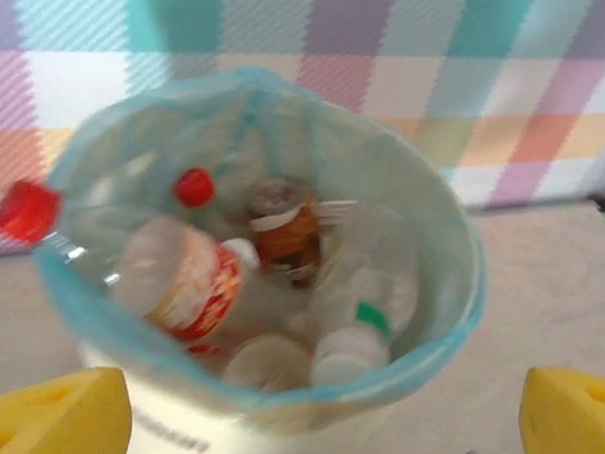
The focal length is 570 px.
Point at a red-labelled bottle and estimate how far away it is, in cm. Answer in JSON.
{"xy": [178, 286], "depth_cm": 30.2}
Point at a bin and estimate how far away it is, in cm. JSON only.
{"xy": [157, 441], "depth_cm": 32.3}
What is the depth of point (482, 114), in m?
0.74
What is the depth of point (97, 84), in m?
0.55
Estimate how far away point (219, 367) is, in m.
0.32
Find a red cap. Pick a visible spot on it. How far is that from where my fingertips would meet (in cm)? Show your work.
Where the fingertips would meet: pixel (325, 397), depth ≈ 9.3 cm
Red cap: pixel (25, 209), depth ≈ 26.1 cm
Ahead = object depth − fingertip depth = 26.1 − 9.3 = 16.8 cm
Right of the fingertips ≈ -13.8 cm
Down from the fingertips ≈ -2.4 cm
Total distance = √(ahead² + right² + down²) = √(16.8² + (-13.8)² + (-2.4)²) = 21.9 cm
